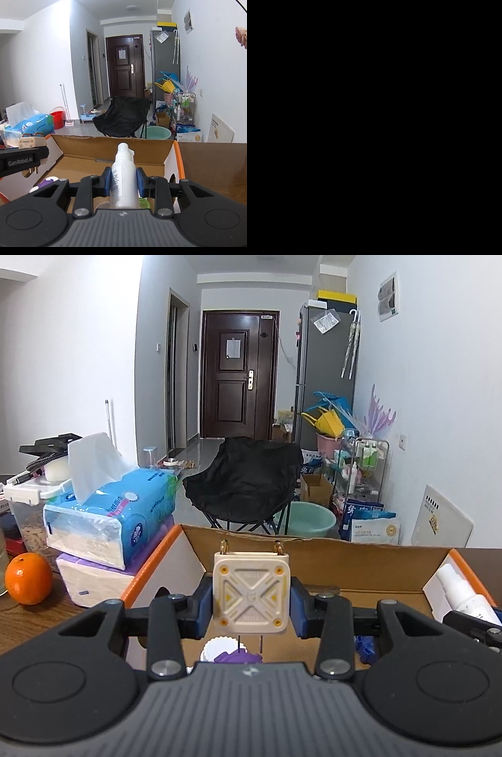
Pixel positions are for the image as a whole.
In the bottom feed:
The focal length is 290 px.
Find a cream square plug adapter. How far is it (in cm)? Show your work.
Position in the image: (250, 592)
Opposite edges: (213, 592), (289, 594)
Size in the image = √((289 - 213)² + (594 - 592)²) = 76 px
Actual size ≈ 3.4 cm
Distance = focal length × actual size / size in the image = 290 × 3.4 / 76 = 13.0 cm
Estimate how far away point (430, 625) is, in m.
0.074
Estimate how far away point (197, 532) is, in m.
0.318
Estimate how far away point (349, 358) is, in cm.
239.2
